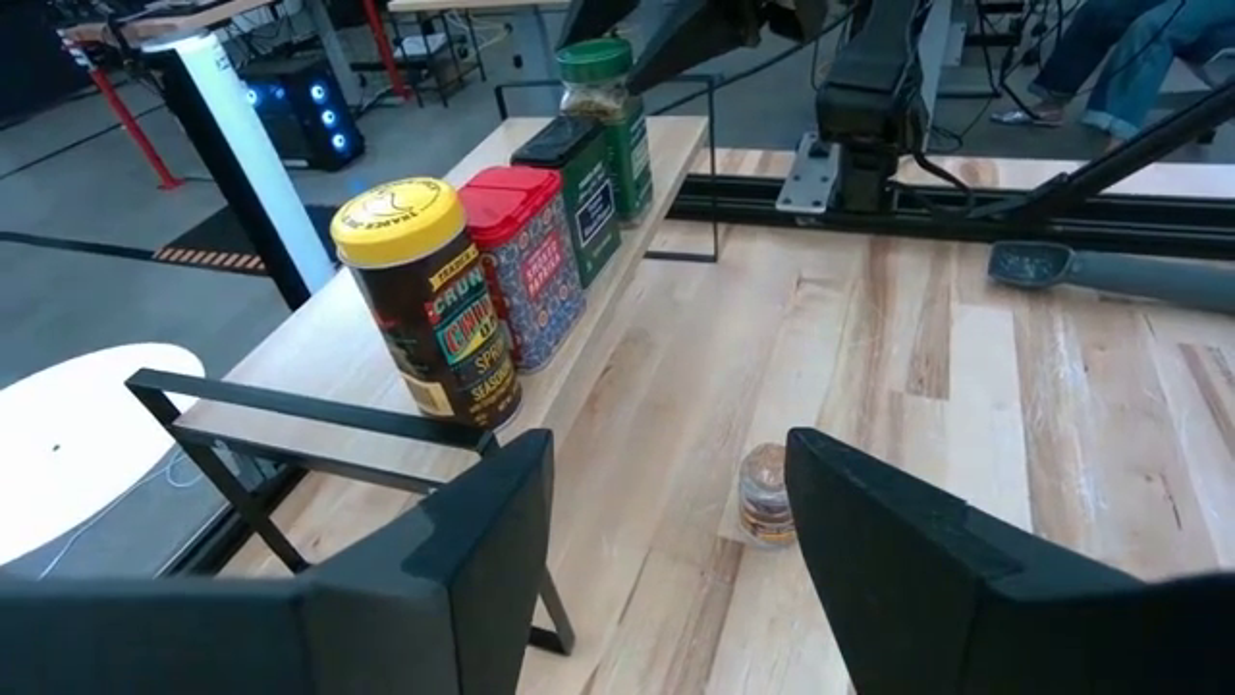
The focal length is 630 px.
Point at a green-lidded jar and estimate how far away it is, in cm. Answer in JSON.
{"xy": [593, 60], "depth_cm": 34.6}
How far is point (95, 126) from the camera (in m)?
4.39
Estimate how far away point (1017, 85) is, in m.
2.71
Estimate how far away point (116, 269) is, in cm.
275.5
